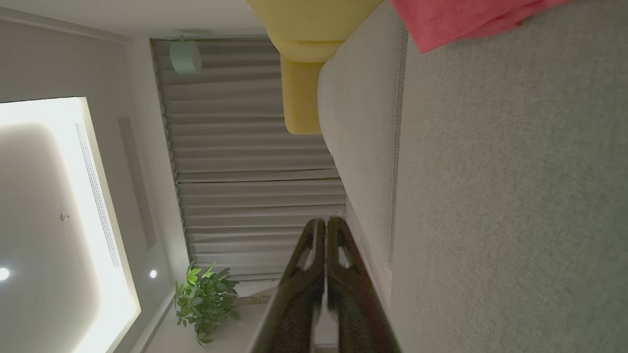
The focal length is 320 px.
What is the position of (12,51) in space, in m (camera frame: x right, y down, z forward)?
(-1.950, -0.812, 2.132)

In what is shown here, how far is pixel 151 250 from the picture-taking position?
376.7 centimetres

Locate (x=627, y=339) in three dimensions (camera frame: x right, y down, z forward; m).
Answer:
(0.116, 0.060, 0.107)

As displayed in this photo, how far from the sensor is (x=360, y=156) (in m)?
0.744

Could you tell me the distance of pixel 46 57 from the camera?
2.414 metres

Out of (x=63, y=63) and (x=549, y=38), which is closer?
(x=549, y=38)

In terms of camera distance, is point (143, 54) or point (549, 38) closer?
point (549, 38)

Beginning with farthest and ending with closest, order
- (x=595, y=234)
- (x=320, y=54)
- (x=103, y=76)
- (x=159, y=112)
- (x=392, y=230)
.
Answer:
(x=159, y=112), (x=103, y=76), (x=320, y=54), (x=392, y=230), (x=595, y=234)

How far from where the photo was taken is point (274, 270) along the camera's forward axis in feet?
13.741

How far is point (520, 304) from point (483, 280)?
0.111ft

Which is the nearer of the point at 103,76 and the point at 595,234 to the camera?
the point at 595,234

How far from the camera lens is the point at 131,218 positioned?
3.423m

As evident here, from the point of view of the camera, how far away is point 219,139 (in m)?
3.768

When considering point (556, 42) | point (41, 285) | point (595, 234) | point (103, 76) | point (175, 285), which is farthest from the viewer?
point (175, 285)

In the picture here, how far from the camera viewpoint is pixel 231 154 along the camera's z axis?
3815 mm

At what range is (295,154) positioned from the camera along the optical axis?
3832 millimetres

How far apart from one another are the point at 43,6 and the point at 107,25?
29.38 inches

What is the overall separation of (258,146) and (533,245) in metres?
3.737

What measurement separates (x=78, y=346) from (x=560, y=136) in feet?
12.080

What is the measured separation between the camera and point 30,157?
7.916 feet

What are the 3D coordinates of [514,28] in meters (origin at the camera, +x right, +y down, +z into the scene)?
(0.105, -0.077, 0.170)

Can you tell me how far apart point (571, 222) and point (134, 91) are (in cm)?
406.3

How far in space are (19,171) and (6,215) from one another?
1.082 ft
